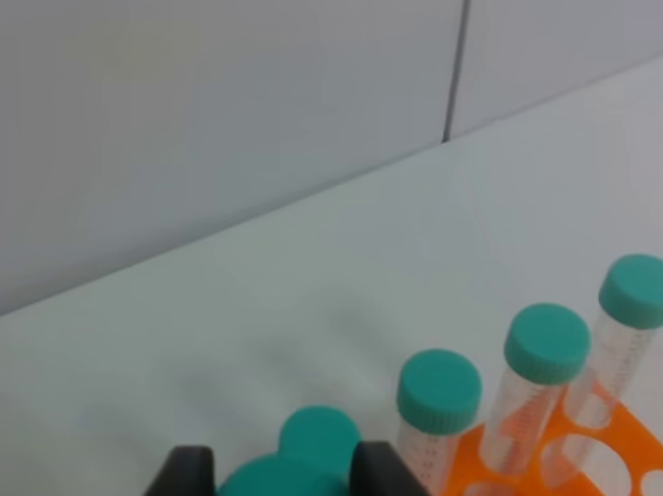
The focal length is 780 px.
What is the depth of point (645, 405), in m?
0.309
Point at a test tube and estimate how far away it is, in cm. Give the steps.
Pixel: (439, 383)
Edge pixels: (397, 405), (461, 432)
Span in pixels = √((461 - 397)² + (432 - 405)²) = 69 px
Actual span ≈ 1.6 cm
Depth = focal length · actual span / span in pixels = 780 · 1.6 / 69 = 18.1 cm
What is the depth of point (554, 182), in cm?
41.8
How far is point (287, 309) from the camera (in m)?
0.350
